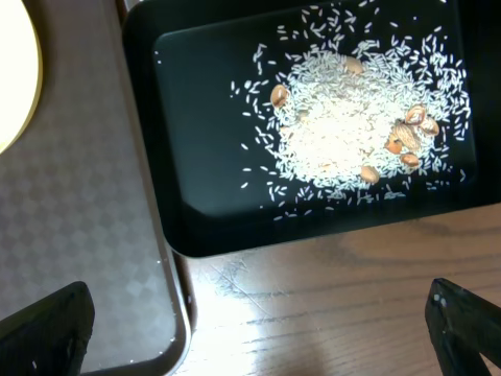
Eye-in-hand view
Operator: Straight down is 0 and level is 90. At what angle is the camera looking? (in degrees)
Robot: 7°
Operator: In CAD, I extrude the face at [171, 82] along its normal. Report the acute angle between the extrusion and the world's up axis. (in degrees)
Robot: 1°
